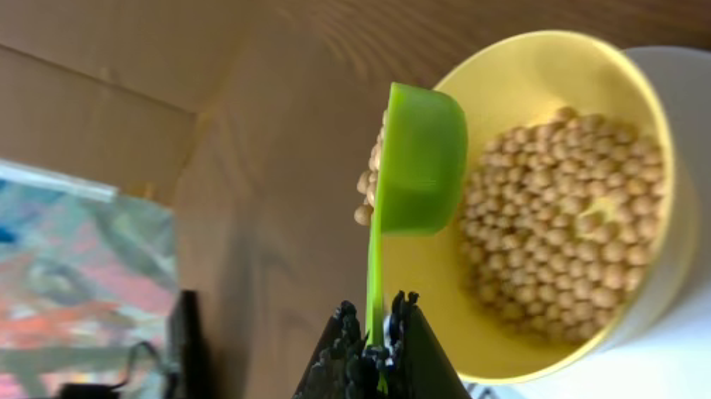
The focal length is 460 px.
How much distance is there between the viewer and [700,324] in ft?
0.437

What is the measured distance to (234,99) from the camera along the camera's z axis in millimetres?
750

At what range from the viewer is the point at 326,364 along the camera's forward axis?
78mm

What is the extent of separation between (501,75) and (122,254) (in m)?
1.008

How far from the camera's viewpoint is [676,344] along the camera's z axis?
0.137 meters

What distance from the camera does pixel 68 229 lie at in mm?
927

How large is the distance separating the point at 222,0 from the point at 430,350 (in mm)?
860

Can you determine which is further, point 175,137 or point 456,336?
point 175,137

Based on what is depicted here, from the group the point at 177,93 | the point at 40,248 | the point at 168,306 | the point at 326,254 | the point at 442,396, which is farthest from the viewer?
the point at 168,306

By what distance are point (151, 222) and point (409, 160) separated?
97.7cm

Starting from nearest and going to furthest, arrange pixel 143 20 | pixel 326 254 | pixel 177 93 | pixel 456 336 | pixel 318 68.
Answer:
1. pixel 456 336
2. pixel 326 254
3. pixel 318 68
4. pixel 143 20
5. pixel 177 93

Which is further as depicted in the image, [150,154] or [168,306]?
[168,306]

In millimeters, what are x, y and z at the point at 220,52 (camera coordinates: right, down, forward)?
(-252, -275, 850)

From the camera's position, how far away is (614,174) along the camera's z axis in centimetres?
15.7

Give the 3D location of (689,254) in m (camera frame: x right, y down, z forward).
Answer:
(0.101, 0.017, 0.136)

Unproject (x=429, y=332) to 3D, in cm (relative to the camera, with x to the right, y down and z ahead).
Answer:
(1.3, 2.3, 7.8)

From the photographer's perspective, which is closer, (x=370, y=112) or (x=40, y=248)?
(x=370, y=112)

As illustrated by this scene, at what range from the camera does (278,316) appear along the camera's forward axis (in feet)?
1.420

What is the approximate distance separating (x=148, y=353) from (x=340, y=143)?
16.72 inches

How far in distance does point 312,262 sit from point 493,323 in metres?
0.245

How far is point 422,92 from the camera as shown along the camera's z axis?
0.409 feet

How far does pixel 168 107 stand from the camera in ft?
2.856

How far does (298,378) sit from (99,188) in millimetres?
718
